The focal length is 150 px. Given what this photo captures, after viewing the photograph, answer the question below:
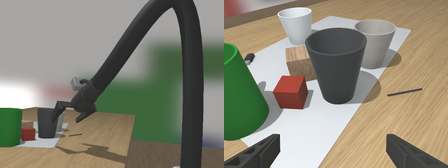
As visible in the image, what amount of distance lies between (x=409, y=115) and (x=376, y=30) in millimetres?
199

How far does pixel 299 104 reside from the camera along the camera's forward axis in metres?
0.245

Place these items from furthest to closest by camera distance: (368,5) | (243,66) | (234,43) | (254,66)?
(368,5)
(234,43)
(254,66)
(243,66)

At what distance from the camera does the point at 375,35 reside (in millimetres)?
264

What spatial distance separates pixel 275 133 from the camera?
0.727ft

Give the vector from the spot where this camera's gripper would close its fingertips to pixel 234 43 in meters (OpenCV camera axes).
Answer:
(-0.316, -0.174, 0.340)

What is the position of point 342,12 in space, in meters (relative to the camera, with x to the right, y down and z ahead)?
(0.029, -0.314, 0.648)

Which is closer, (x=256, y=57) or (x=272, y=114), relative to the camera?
(x=272, y=114)

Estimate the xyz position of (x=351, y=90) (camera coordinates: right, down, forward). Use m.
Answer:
(0.026, 0.011, 0.243)

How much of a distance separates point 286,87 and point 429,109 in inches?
9.38

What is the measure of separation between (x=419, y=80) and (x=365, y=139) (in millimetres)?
178

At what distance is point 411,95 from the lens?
0.884ft

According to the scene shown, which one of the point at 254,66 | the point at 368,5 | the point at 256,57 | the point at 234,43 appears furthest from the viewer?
the point at 368,5

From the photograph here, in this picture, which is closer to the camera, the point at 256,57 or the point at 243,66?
the point at 243,66

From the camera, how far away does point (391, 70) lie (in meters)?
0.325

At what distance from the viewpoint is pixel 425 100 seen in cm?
25.8

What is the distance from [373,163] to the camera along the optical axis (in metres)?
0.186

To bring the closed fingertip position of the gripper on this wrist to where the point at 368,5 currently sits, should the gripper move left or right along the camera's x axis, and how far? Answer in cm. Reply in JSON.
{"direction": "right", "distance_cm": 16.3}

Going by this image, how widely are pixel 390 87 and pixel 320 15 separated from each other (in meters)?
0.486

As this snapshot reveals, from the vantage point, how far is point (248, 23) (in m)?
0.591

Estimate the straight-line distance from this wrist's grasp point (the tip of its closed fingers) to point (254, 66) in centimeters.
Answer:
32.3

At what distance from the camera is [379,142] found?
0.206 metres

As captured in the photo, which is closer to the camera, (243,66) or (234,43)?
(243,66)

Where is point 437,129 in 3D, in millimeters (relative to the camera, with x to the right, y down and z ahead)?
(150, 67, 217)

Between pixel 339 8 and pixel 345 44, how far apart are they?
1.763 ft

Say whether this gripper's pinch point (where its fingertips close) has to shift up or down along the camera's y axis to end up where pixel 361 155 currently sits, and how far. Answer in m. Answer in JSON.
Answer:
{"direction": "down", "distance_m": 0.046}

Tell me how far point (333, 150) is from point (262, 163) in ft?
0.410
